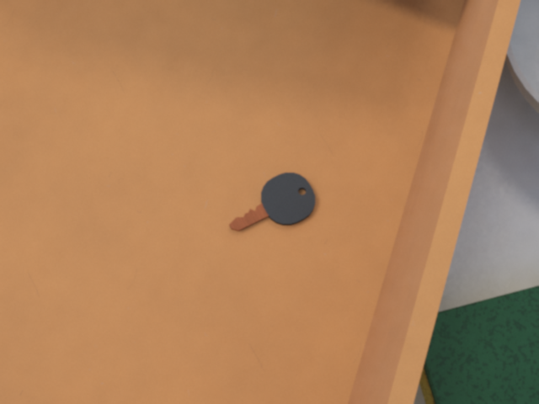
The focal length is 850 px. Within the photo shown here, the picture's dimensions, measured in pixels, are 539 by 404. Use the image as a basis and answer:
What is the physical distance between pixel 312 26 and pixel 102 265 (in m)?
0.174

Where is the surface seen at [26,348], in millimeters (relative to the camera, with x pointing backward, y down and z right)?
(-414, 72, -119)

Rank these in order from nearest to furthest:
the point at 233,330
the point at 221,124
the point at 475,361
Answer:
the point at 475,361 < the point at 233,330 < the point at 221,124

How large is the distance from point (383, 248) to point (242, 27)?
146mm

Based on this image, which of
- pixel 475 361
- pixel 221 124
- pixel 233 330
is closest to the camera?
pixel 475 361

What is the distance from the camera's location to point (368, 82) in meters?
0.459

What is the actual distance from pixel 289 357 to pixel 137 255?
92 millimetres

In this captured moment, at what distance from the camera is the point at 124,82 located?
1.503 feet

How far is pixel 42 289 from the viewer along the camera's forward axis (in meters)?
0.423

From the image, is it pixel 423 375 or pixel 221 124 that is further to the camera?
pixel 221 124

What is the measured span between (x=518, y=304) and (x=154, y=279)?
17.7 cm

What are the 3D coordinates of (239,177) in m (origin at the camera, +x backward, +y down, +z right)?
(-0.442, -0.013, -0.016)

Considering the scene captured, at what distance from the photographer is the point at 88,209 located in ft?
1.431

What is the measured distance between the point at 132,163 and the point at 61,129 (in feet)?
0.143

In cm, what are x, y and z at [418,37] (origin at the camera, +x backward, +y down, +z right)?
(-46.7, -9.1, 8.3)

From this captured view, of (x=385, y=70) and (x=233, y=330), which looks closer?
(x=233, y=330)

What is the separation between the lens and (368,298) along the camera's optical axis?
42.2 centimetres

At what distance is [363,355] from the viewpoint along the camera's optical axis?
1.319ft

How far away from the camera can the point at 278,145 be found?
447 mm

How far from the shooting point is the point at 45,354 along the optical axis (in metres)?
0.413

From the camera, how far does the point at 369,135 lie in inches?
17.69

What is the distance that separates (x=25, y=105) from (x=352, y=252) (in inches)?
7.52
